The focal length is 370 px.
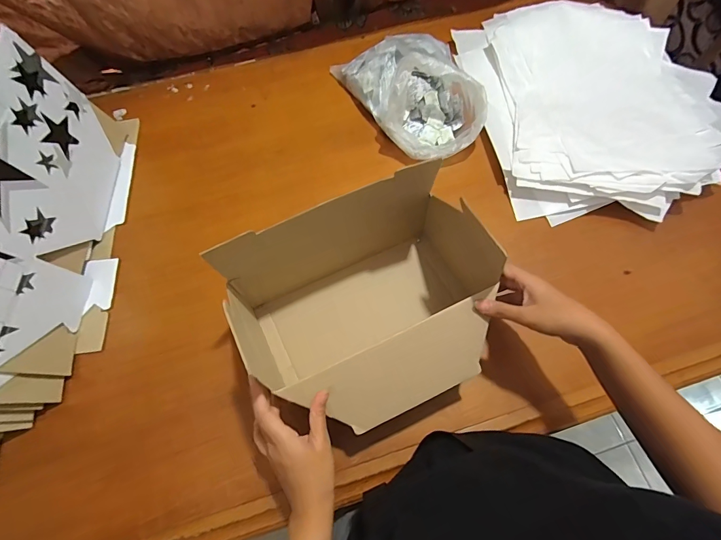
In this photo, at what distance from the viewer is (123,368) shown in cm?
51.0

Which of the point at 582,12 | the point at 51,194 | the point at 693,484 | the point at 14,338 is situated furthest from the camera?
the point at 582,12

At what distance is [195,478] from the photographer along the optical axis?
455 millimetres

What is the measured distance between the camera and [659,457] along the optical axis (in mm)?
332

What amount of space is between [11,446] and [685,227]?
98.2 cm

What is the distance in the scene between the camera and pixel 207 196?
61.0 cm

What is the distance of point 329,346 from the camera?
49.8cm

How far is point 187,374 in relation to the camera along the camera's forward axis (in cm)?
51.7

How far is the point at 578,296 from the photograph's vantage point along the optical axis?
1.792 feet

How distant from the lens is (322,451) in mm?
365

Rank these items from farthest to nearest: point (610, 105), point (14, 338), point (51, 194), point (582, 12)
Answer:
1. point (582, 12)
2. point (610, 105)
3. point (51, 194)
4. point (14, 338)

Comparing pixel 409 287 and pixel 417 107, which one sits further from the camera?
pixel 417 107

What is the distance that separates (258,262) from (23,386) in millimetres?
318

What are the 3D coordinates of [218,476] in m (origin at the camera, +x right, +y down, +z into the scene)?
(-0.176, 0.256, 0.454)

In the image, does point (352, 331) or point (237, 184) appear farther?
point (237, 184)

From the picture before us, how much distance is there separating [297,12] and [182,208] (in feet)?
1.55

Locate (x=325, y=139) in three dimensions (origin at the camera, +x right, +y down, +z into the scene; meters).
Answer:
(-0.063, -0.234, 0.657)

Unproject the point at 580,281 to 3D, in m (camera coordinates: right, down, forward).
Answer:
(0.327, 0.017, 0.545)

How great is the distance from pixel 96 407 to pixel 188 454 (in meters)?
0.14

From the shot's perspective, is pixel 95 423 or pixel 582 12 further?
pixel 582 12

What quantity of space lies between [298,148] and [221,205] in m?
0.17

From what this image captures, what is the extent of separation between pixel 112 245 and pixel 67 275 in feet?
0.26

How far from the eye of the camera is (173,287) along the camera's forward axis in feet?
1.83
